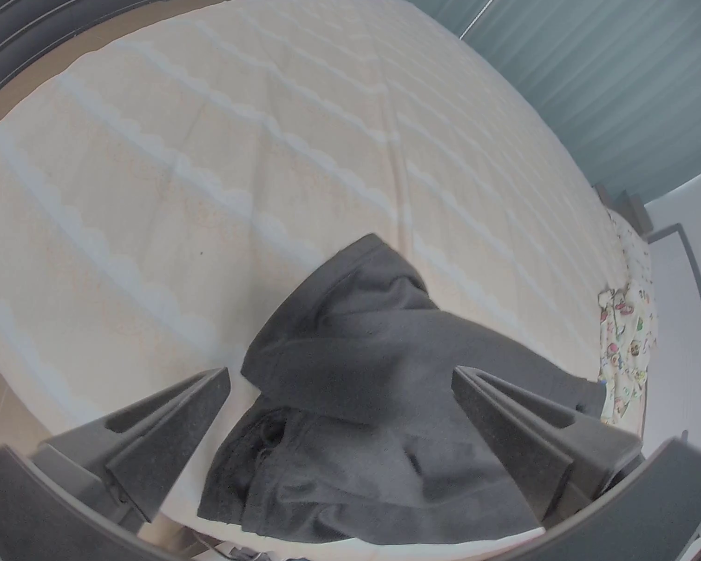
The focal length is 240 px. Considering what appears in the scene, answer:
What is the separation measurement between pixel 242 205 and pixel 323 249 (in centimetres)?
6.1

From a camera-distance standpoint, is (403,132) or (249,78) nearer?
(249,78)

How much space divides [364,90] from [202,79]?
0.18 metres

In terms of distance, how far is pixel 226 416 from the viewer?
11.0 centimetres

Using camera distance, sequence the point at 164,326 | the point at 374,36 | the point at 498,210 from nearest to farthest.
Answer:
the point at 164,326 → the point at 498,210 → the point at 374,36

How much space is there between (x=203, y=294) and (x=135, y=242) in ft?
0.17

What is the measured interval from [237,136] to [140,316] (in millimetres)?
142

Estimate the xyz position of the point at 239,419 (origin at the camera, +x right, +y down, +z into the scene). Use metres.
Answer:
(-0.057, 0.075, 0.112)

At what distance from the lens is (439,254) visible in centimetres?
20.8

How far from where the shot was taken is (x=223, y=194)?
13.8 centimetres

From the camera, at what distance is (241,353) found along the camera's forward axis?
4.81 inches

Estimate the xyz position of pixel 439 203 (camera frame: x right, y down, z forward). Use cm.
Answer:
(9.0, -7.6, 22.6)

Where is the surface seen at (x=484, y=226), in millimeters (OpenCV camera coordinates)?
(155, -59, 253)

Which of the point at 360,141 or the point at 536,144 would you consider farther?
the point at 536,144

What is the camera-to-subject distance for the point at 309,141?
0.18m

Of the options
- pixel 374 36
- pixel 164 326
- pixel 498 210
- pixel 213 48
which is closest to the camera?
pixel 164 326

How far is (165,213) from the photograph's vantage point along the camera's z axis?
0.389 ft

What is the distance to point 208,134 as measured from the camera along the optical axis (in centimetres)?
14.3

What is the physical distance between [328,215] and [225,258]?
0.08 m

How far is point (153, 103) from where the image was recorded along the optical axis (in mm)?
125

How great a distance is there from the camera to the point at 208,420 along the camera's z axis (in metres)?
0.07

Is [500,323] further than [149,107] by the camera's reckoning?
Yes

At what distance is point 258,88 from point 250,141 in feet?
0.25
